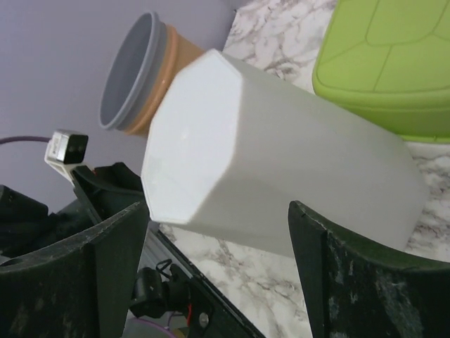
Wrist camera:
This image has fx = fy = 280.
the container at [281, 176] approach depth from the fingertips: 5.2 cm.
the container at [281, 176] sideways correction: Right by 4.8 cm.
